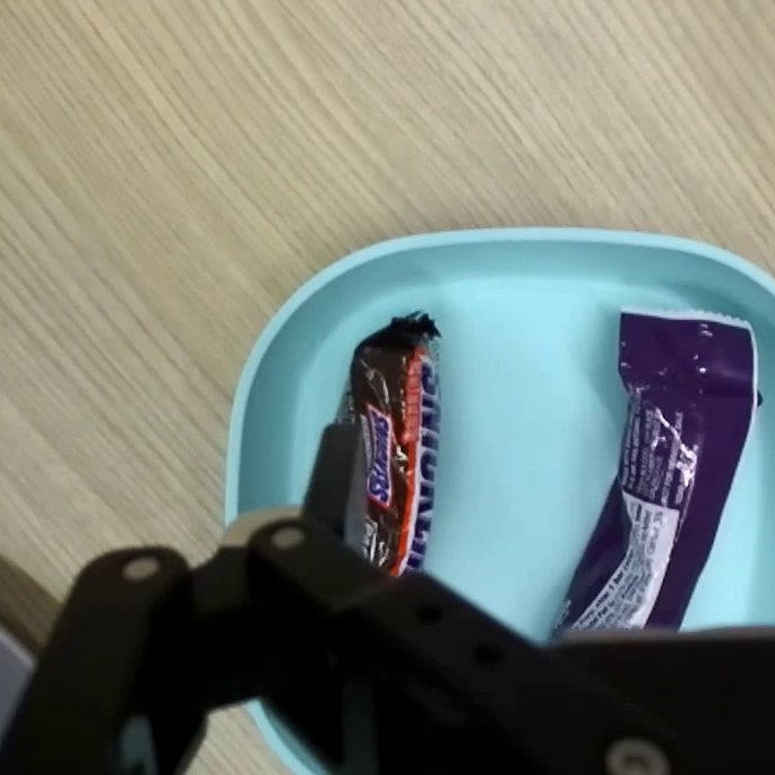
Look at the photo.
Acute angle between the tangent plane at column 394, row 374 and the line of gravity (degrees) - 76°
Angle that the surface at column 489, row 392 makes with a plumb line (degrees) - 90°
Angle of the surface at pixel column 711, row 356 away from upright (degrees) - 80°
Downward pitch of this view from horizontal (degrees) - 80°
